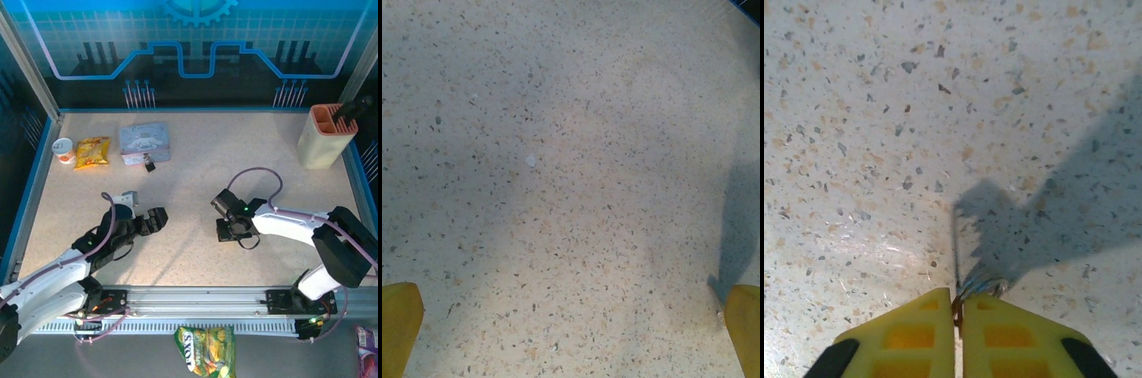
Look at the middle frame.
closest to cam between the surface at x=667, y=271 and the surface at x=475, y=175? surface at x=475, y=175
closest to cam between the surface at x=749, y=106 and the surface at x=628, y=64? surface at x=628, y=64
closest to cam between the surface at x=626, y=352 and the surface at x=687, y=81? surface at x=626, y=352
